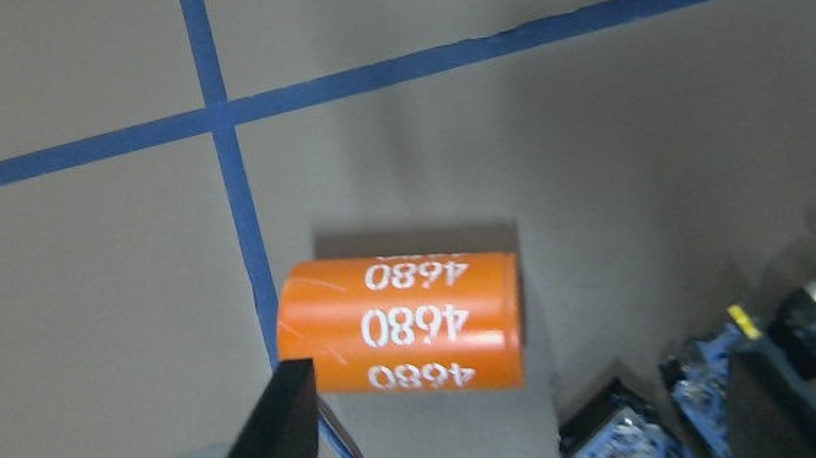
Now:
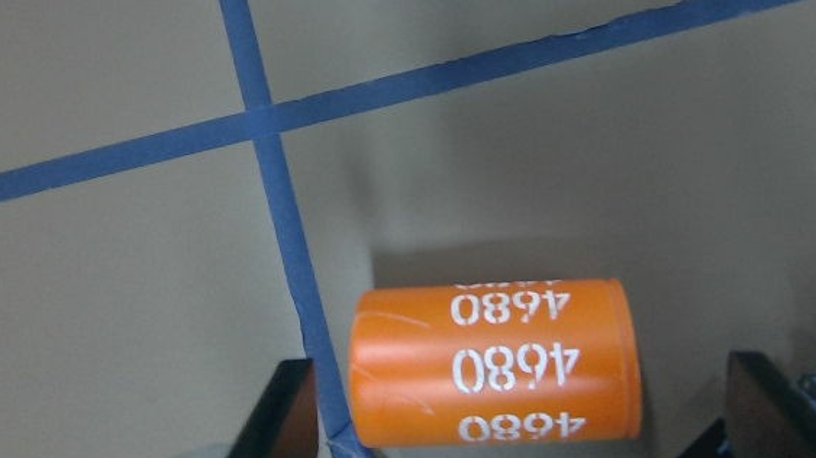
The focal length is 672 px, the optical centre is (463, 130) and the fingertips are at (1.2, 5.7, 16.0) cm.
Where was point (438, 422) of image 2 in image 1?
[351, 371]
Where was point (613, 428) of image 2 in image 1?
[499, 378]
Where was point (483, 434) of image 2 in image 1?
[389, 381]
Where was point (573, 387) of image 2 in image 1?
[461, 342]
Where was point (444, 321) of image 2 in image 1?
[358, 286]
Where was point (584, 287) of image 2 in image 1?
[482, 259]
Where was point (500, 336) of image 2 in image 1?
[403, 299]
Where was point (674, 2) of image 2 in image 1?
[573, 9]
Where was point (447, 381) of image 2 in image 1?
[357, 337]
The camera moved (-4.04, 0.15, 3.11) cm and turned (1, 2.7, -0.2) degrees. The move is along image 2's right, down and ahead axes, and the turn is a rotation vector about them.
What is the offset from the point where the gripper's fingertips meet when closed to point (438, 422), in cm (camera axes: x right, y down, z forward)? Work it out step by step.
Match in image 1: (351, 371)
Lens distortion: small
With the camera's turn undone = (351, 371) rotated by (-1, -2.7, 0.2) degrees = (316, 386)
Parallax in x = 316 − 438 = -122 px
Pixels from centre = 316 − 463 = -147 px
Depth = (focal length × move right − pixels from centre × move ahead) ÷ parallax = (672 × (-4.04) − (-147) × 3.11) ÷ (-122) = (-2714.88 − (-457.17)) ÷ (-122) = -2257.71 ÷ (-122) = 18.5 cm
Right of the camera = (x − centre x) × depth ÷ focal length = (438 − 463) × 18.5 ÷ 672 = -0.7 cm
Down from the camera = (y − centre y) × depth ÷ focal length = (422 − 130) × 18.5 ÷ 672 = 8.0 cm
Offset = (right, down, depth) − fingertips = (-0.7, 8.0, 18.5) − (1.2, 5.7, 16.0) = (-1.9, 2.3, 2.5) cm
Is that point where the fingertips would close? no
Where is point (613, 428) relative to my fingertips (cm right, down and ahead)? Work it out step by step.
Match in image 1: (499, 378)
Lens distortion: small
With the camera's turn undone = (499, 378) rotated by (-1, -2.7, 0.2) degrees = (467, 391)
Parallax in x = 467 − 613 = -146 px
Pixels from centre = 467 − 463 = 4 px
Depth = (focal length × move right − pixels from centre × move ahead) ÷ parallax = (672 × (-4.04) − 4 × 3.11) ÷ (-146) = (-2714.88 − 12.44) ÷ (-146) = -2727.32 ÷ (-146) = 18.7 cm
Right of the camera = (x − centre x) × depth ÷ focal length = (613 − 463) × 18.7 ÷ 672 = 4.2 cm
Down from the camera = (y − centre y) × depth ÷ focal length = (428 − 130) × 18.7 ÷ 672 = 8.3 cm
Offset = (right, down, depth) − fingertips = (4.2, 8.3, 18.7) − (1.2, 5.7, 16.0) = (3.0, 2.6, 2.7) cm
Is that point where the fingertips would close? no
